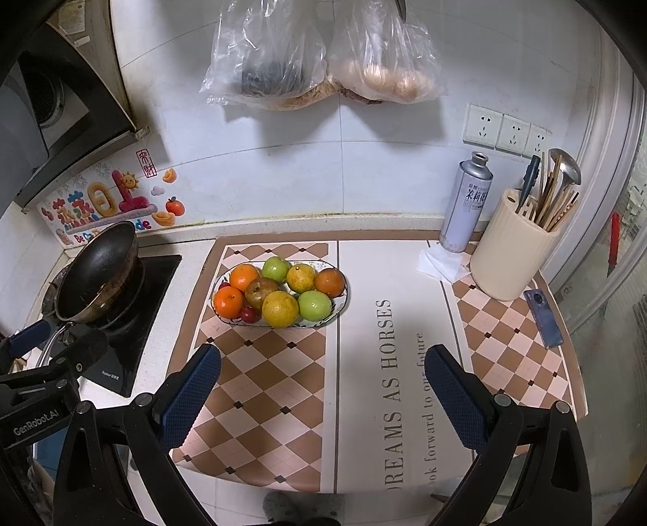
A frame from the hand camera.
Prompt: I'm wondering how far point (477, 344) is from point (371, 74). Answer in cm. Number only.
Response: 48.9

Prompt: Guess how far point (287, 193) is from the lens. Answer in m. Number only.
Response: 0.552

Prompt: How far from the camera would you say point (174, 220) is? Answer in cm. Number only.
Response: 60.9

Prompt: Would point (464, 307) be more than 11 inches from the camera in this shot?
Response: yes

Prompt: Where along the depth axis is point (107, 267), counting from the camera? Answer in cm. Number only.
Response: 50.8

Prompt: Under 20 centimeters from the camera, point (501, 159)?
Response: no

